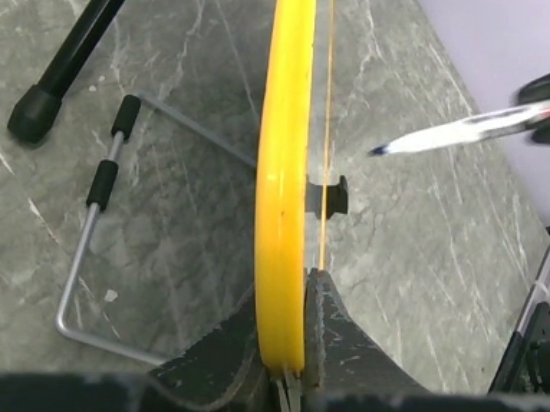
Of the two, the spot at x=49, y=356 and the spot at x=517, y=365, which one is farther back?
The spot at x=517, y=365 is the more distant one.

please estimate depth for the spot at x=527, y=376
Around 52.5 centimeters.

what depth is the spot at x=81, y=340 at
Approximately 27.1 centimeters.

